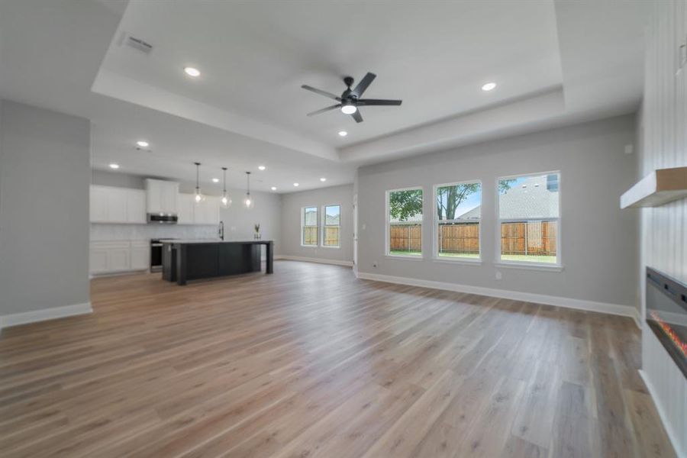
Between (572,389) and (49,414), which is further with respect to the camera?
(572,389)

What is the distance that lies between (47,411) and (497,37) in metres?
4.55

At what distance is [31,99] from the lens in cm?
327

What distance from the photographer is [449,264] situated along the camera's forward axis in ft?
17.7

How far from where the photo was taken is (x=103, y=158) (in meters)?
5.98

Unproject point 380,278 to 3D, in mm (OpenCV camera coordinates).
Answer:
(868, 1154, 6469)

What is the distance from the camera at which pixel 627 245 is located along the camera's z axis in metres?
3.78

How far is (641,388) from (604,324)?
1749 millimetres

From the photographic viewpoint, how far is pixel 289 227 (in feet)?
36.9

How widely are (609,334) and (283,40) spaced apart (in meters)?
4.68

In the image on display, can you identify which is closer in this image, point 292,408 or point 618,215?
point 292,408

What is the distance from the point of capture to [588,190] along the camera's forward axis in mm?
4047

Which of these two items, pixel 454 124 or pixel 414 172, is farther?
pixel 414 172

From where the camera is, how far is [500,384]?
2100 mm

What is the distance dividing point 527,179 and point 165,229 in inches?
364

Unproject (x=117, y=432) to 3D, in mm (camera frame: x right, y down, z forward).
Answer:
(-1282, 1152, 1562)

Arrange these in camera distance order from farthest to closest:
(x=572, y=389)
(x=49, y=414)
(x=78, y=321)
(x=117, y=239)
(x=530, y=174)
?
(x=117, y=239) → (x=530, y=174) → (x=78, y=321) → (x=572, y=389) → (x=49, y=414)

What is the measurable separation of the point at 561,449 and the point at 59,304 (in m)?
5.34

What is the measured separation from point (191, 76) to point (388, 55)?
2.31 m

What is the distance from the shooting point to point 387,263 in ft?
20.9

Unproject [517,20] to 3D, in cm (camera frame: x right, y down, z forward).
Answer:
(152, -183, 241)

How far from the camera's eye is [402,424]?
166cm

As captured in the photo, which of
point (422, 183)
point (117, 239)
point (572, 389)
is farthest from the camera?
point (117, 239)
